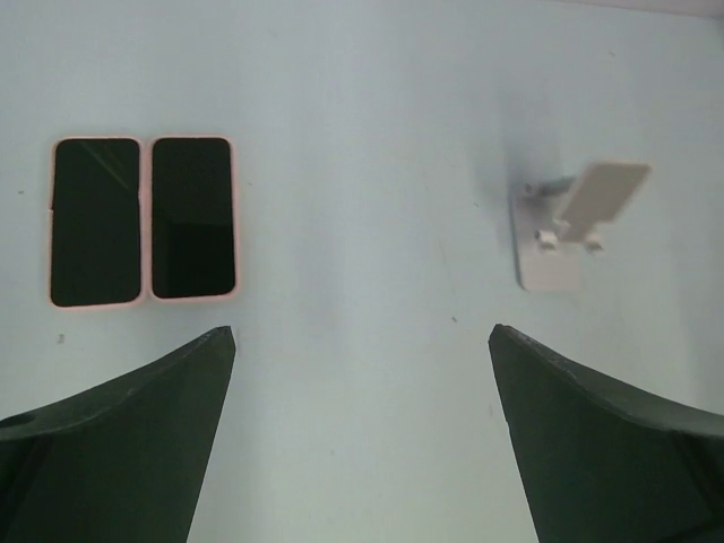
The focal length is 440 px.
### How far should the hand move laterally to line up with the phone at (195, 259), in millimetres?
Something like 142 mm to the left.

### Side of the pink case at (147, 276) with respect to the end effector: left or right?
Should be left.

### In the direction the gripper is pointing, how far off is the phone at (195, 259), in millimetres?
Close to 166 mm.

